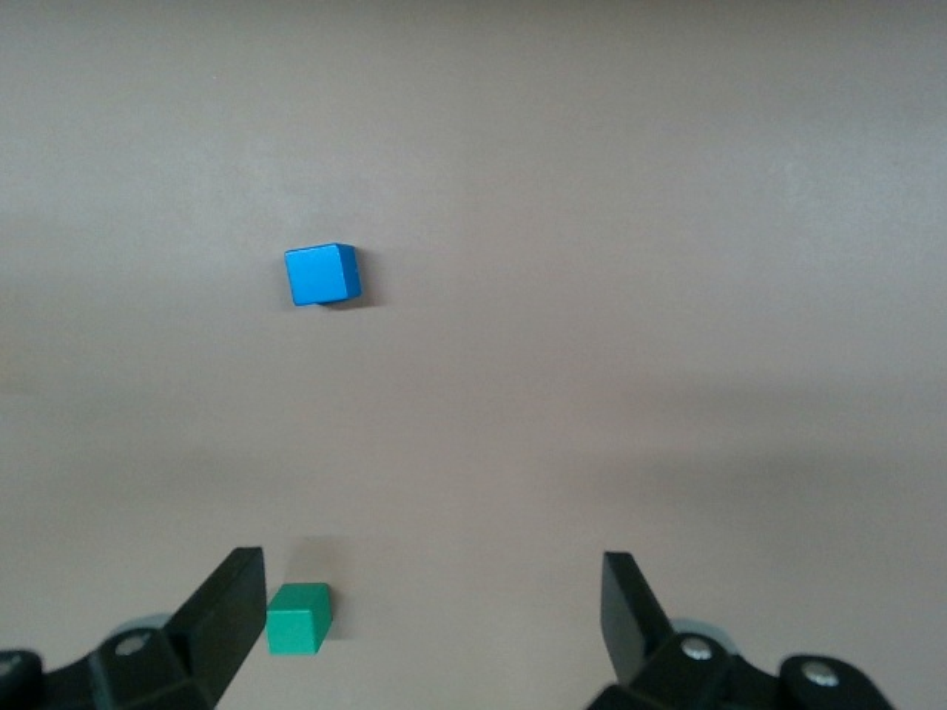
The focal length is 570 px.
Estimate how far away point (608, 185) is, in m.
0.52
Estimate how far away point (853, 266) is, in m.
0.52
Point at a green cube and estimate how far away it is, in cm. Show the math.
Pixel: (301, 607)
Edge pixels: (298, 583), (298, 654)
Span in pixels = 654 - 583 = 71 px
Actual span ~ 6.8 cm
Distance = focal length * actual span / span in pixels = 570 * 6.8 / 71 = 54.6 cm
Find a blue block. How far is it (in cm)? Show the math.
Pixel: (323, 272)
Edge pixels: (288, 280), (357, 268)
Span in pixels = sqrt((357 - 288)**2 + (280 - 268)**2) = 70 px
Actual span ~ 6.1 cm
Distance = focal length * actual span / span in pixels = 570 * 6.1 / 70 = 49.7 cm
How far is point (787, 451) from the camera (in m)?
0.55
